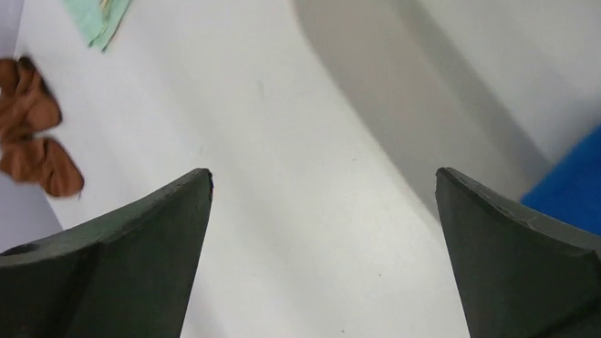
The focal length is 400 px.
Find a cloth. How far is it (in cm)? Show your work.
Position in the image: (36, 161)
Endpoints: (1, 58), (46, 192)
Span in pixels = √((46 - 1)² + (192 - 58)²) = 141 px
True span ≈ 27.2 cm
Distance from the camera = focal length · true span / span in pixels = 400 · 27.2 / 141 = 77.2 cm
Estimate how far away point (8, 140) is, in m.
0.766
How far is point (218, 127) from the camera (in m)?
0.426
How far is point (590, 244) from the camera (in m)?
0.077
